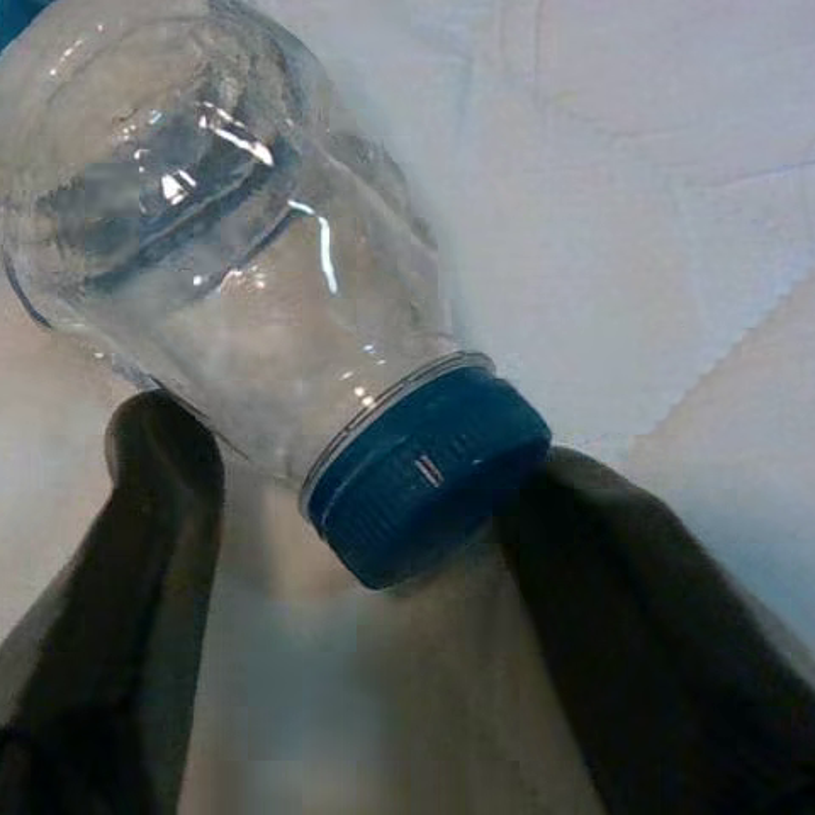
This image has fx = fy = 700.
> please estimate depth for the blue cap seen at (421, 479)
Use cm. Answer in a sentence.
The distance between the lens and the blue cap seen at (421, 479) is 7.9 centimetres.
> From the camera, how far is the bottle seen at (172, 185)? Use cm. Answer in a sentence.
The bottle seen at (172, 185) has a depth from the camera of 9.3 centimetres.
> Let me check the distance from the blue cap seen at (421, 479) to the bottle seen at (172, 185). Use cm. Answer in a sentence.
A string stretched from the blue cap seen at (421, 479) to the bottle seen at (172, 185) would measure 5.1 centimetres.
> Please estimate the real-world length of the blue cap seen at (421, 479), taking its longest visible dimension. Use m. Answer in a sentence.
Along its longest axis, the blue cap seen at (421, 479) measures 0.030 metres.
